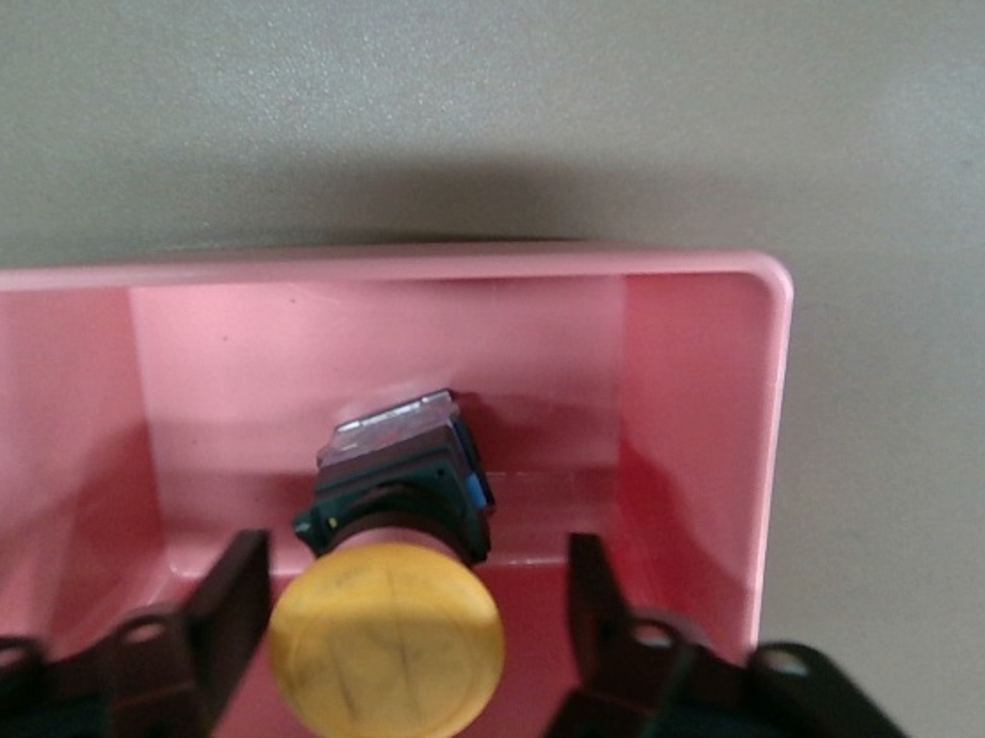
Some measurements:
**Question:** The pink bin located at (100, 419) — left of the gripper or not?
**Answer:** Yes

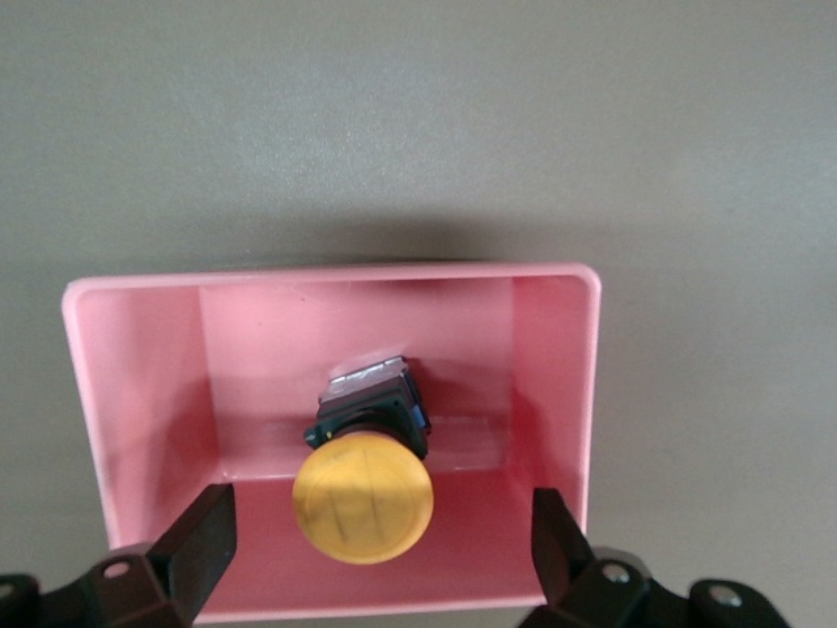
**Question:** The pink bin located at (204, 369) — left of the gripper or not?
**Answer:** Yes

